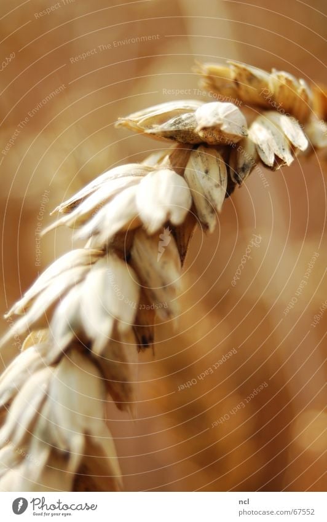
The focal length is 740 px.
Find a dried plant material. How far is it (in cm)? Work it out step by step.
Location: (197, 125)
Edge pixels: (118, 123), (245, 122)
Size in pixels = sqrt((245 - 118)^2 + (123 - 122)^2) = 127 px
Physical size: about 1.2 cm
Distance from the camera = focal length * physical size / size in pixels = 740 * 1.2 / 127 = 7.0 cm
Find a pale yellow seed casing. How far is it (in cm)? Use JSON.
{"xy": [206, 183], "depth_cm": 7.3}
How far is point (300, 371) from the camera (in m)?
0.093
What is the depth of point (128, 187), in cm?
7.3
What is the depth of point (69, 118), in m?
0.093
